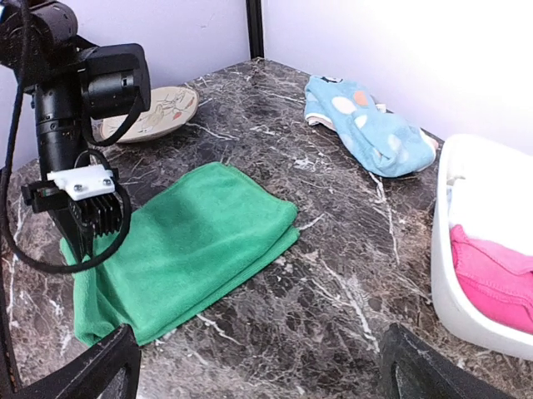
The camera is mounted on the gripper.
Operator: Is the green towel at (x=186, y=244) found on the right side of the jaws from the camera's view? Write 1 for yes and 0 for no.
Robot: 0
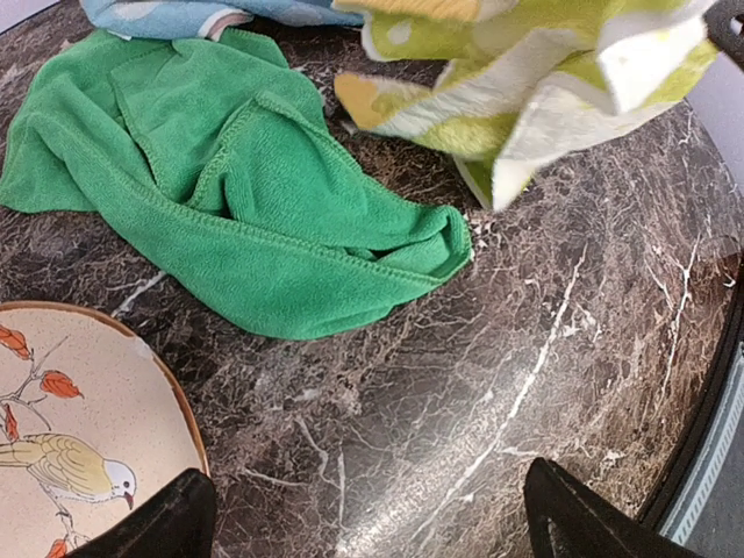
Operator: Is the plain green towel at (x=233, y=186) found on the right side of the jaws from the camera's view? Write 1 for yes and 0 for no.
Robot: 0
